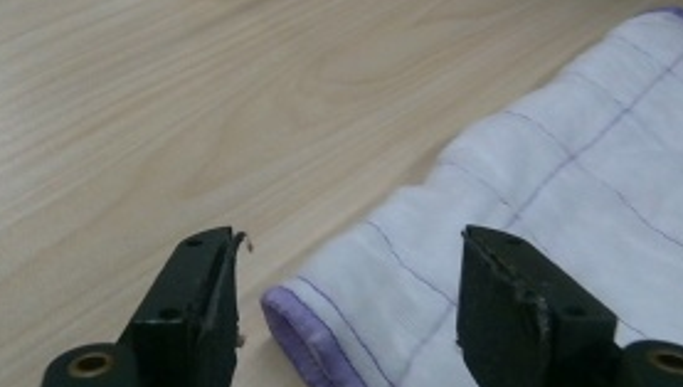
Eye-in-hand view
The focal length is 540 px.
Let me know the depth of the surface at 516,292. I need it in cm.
8.1 centimetres

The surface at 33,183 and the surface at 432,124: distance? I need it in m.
0.162 metres

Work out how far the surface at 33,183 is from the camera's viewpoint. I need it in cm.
18.9 centimetres

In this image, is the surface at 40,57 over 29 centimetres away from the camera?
No

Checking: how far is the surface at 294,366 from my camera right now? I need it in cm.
15.8 centimetres

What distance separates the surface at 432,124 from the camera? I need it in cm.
23.9 centimetres

